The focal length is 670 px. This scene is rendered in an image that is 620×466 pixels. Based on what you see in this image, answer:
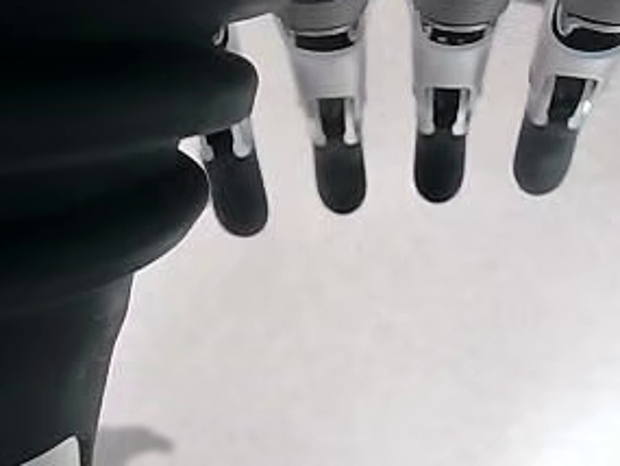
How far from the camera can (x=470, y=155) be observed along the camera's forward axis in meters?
0.64

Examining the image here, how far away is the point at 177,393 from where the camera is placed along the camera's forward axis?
0.58m

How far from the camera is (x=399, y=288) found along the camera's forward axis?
59.5 cm

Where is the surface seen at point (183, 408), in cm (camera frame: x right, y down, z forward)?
(-10.6, 15.1, 57.8)

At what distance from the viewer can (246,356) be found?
1.931 feet

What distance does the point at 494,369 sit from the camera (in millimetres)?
552

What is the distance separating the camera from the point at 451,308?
0.58 metres

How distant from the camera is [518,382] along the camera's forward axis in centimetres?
54.5

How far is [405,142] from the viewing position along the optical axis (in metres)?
0.66

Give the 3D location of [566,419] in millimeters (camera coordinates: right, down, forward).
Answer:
(216, 156, 526)

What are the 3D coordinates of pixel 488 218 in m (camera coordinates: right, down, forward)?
(0.168, -0.013, 0.610)

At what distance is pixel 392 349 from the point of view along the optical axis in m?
0.57
